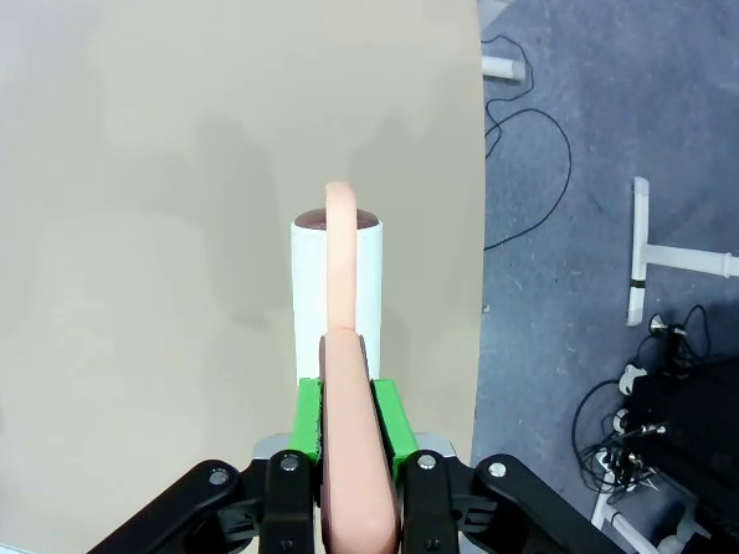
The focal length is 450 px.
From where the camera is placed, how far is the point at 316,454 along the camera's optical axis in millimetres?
104

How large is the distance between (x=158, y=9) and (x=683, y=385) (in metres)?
1.564

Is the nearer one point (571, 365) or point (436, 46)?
point (436, 46)

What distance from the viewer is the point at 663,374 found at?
1.308 metres

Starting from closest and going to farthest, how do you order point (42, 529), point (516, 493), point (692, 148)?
point (516, 493), point (42, 529), point (692, 148)

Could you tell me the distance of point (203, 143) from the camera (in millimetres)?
311

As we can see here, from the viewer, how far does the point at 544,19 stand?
3.914ft

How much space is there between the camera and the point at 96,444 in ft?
1.060

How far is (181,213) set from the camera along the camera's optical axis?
0.315 m

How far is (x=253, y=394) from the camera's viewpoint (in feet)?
1.105

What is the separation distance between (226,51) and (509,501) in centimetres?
34.1

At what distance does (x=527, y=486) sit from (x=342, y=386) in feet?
0.202

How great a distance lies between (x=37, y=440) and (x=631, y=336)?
5.205ft

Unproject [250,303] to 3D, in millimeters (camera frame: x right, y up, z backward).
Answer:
(-89, -20, -329)

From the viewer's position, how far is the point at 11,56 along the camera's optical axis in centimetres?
27.3

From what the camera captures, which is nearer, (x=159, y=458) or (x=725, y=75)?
(x=159, y=458)

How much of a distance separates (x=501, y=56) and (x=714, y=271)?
875 mm

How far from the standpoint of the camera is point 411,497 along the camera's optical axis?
0.089 meters

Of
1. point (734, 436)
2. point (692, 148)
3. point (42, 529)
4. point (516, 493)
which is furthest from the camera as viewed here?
point (692, 148)

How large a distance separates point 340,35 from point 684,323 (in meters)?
1.651

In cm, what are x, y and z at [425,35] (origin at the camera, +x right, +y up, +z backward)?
(4.5, 19.4, -32.5)

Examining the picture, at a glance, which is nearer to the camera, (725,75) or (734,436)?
(734,436)

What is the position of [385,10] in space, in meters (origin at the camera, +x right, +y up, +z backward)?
(0.013, 0.214, -0.317)
